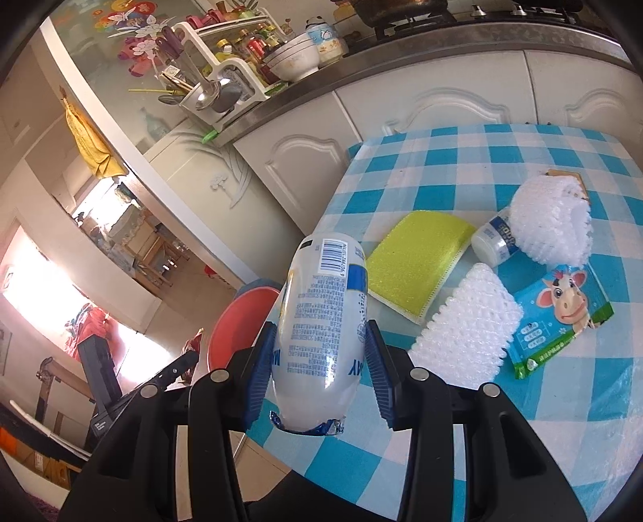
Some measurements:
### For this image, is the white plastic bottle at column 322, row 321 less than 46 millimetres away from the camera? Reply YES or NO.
NO

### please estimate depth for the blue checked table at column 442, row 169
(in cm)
33.3

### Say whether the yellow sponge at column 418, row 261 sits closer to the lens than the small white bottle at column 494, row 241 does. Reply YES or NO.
NO

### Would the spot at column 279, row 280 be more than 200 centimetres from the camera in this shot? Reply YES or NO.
NO

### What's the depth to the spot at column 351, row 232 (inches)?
13.5

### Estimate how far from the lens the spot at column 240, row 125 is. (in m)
0.593

